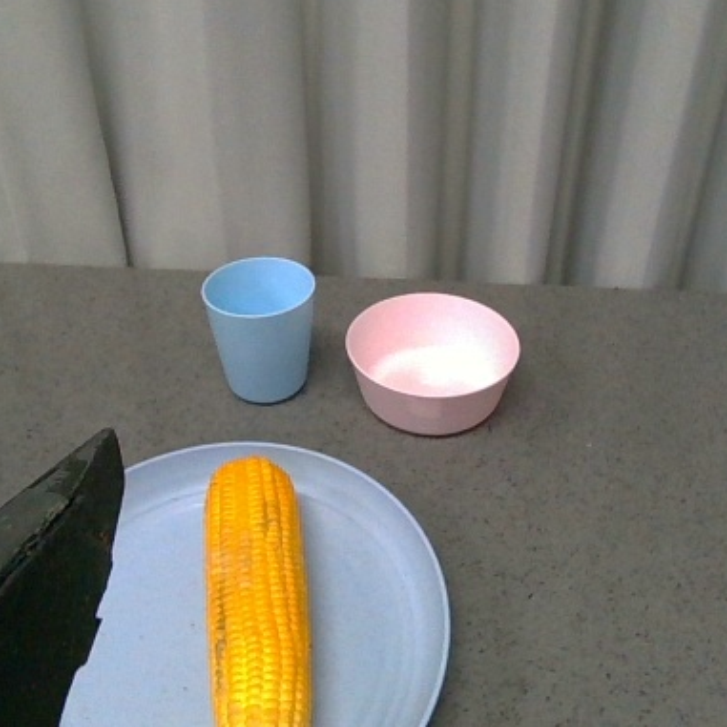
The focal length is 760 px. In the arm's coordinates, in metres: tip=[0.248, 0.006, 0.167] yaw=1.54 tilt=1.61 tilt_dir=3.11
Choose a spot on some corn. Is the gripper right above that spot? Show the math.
Corn: pixel (260, 636)
Spot straight below the gripper: below the picture
Gap right in the picture ~ -0.055 m
Gap up in the picture ~ 0.138 m
Picture right, in the arm's axes = (cos(yaw), sin(yaw)) = (cos(1.54), sin(1.54)) = (0.031, 1.000)
Picture up, in the arm's axes = (-sin(yaw), cos(yaw)) = (-1.000, 0.031)
Move = gap right * picture right + gap up * picture up = -0.055 * (0.031, 1.000) + 0.138 * (-1.000, 0.031) = (-0.140, -0.051) m
Target = tip + move = (0.248, 0.006) + (-0.140, -0.051) = (0.108, -0.045) m
Length of the move = sqrt((-0.140)**2 + (-0.051)**2) = 0.149 m
Lined up (within 0.02 m)? 0.149 >= 0.02, so no
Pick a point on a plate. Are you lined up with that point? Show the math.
Plate: pixel (378, 594)
Spot straight below the gripper: below the picture
Gap right in the picture ~ -0.004 m
Gap up in the picture ~ 0.191 m
Picture right, in the arm's axes = (cos(yaw), sin(yaw)) = (cos(1.54), sin(1.54)) = (0.031, 1.000)
Picture up, in the arm's axes = (-sin(yaw), cos(yaw)) = (-1.000, 0.031)
Move = gap right * picture right + gap up * picture up = -0.004 * (0.031, 1.000) + 0.191 * (-1.000, 0.031) = (-0.191, 0.002) m
Target = tip + move = (0.248, 0.006) + (-0.191, 0.002) = (0.057, 0.008) m
Length of the move = sqrt((-0.191)**2 + 0.002**2) = 0.191 m
Lined up (within 0.02 m)? 0.191 >= 0.02, so no
